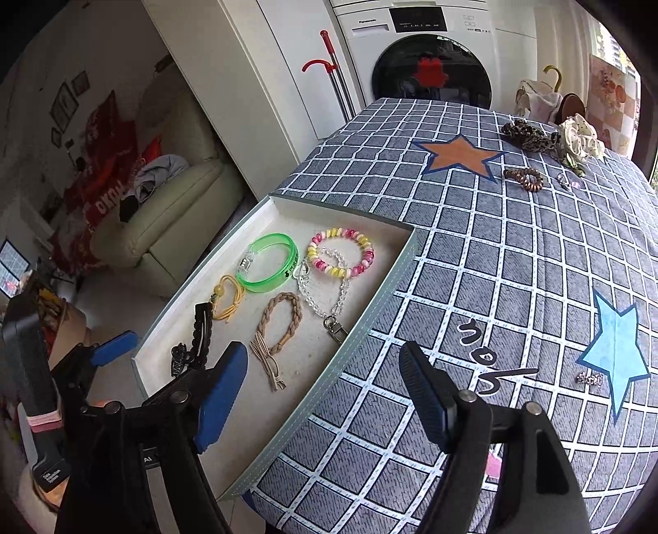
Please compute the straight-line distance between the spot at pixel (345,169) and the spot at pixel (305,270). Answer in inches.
Best guess: 7.9 inches.
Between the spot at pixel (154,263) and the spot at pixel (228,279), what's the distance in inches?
Best guess: 28.9 inches.
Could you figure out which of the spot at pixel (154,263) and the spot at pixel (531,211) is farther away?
Probably the spot at pixel (154,263).
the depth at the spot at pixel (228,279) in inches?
It's roughly 11.7 inches from the lens.
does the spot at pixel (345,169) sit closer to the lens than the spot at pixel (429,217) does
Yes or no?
No
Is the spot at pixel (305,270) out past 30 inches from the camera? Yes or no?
No
